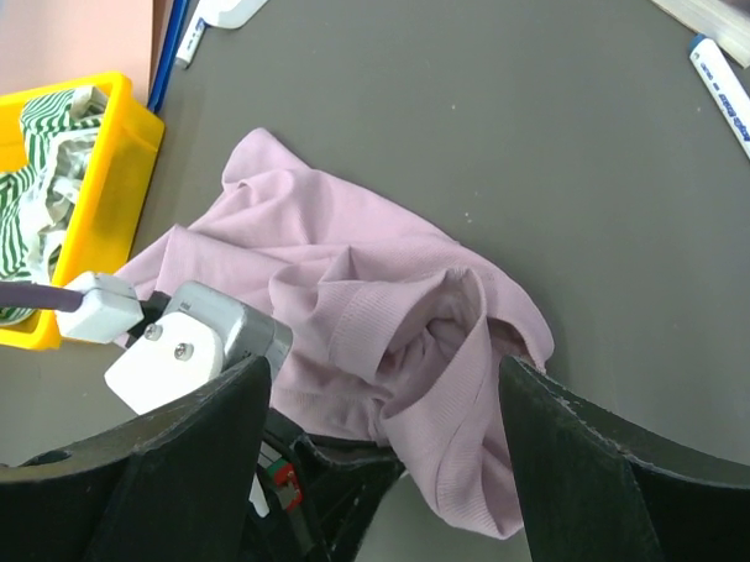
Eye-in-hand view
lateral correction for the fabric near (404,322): Right: 0.009 m
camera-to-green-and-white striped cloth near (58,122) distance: 0.419 m
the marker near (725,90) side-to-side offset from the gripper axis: Right: 0.183 m
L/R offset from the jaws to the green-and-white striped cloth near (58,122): Left: 0.290 m
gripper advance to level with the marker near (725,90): 0.171 m
